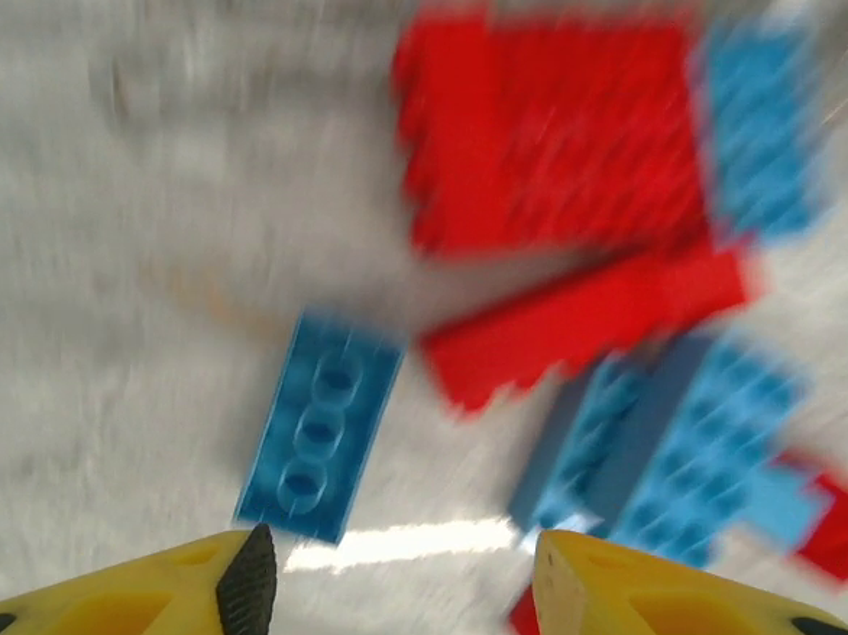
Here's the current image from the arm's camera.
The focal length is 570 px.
Prompt: Would pushing the blue brick located at 342,368 away from the red lego located at 547,129 send it rightward in this image?
Response: no

Prompt: Which direction, left or right, is a sideways-moving arm going if it passes over the red lego located at 547,129 before the blue brick located at 342,368?
Response: left

